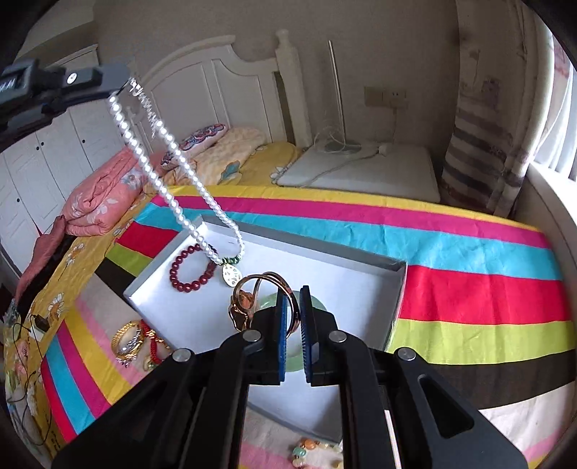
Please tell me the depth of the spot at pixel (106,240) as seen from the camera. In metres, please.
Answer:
0.764
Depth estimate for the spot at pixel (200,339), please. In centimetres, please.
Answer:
19.9
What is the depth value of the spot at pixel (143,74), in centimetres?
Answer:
102.4
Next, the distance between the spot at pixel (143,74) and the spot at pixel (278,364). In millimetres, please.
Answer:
1918
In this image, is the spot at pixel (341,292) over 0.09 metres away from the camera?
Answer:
Yes
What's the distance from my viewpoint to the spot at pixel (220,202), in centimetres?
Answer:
39.8
